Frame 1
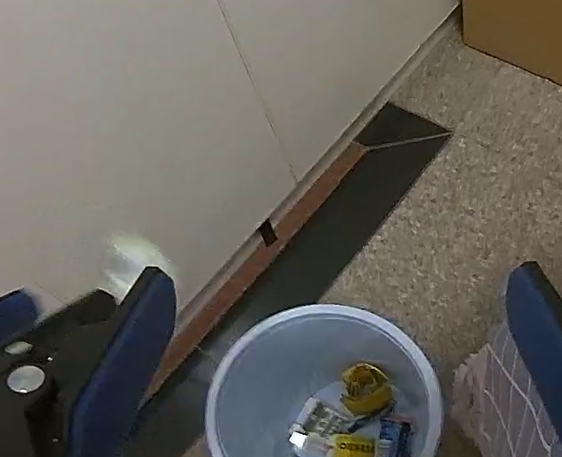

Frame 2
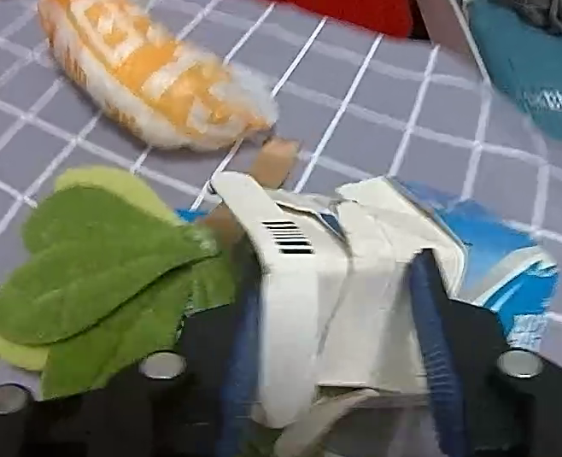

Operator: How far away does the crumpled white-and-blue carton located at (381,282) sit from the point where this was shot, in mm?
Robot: 119 mm.
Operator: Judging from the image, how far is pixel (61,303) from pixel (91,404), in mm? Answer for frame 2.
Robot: 69 mm.
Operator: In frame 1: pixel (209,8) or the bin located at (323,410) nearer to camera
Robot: Pixel (209,8).
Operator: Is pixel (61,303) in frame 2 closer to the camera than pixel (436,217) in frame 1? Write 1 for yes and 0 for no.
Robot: 1
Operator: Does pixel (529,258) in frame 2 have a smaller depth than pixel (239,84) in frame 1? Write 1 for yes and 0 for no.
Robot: 1
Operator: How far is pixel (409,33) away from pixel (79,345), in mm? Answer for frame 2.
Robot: 1194 mm.
